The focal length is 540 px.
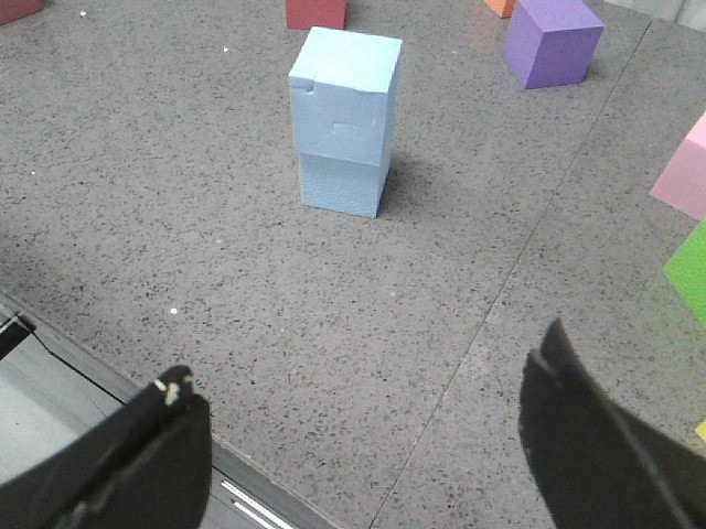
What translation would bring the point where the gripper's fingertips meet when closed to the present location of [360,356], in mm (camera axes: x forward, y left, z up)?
(231, -4, -35)

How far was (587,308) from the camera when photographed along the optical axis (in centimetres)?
37.6

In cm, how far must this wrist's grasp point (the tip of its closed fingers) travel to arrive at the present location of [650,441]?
5.5

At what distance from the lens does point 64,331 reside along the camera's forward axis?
35.2 centimetres

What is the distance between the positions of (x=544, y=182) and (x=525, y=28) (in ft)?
0.525

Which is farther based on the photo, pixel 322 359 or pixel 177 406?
pixel 322 359

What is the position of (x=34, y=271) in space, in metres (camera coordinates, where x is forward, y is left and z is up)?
(0.378, 0.217, -0.014)

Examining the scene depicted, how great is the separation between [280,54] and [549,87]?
0.266 m

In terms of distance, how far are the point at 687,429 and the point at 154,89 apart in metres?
0.492

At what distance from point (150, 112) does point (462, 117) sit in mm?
280

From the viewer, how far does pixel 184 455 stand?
0.103 meters

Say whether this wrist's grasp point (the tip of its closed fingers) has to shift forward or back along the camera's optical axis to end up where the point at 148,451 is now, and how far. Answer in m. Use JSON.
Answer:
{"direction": "back", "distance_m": 0.028}

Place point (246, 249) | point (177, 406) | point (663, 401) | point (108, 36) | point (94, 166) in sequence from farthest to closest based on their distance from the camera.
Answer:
point (108, 36), point (94, 166), point (246, 249), point (663, 401), point (177, 406)

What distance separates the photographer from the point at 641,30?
0.600 meters

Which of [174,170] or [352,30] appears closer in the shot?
[174,170]

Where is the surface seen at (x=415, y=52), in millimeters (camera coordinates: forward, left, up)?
(559, -67, 204)

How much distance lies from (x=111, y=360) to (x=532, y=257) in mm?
296

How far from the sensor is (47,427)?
1.150 meters

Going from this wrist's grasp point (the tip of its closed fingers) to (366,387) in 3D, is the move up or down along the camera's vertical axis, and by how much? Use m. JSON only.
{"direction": "down", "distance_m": 0.052}

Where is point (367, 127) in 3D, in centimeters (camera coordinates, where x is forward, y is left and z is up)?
(34.6, -1.2, 7.9)

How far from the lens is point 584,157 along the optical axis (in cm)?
47.0

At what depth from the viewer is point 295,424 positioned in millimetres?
319

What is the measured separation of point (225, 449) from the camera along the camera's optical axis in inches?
12.26

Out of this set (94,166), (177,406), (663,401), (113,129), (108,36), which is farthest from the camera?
(108,36)

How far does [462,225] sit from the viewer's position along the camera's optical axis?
41.8 cm

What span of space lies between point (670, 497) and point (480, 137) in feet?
1.454
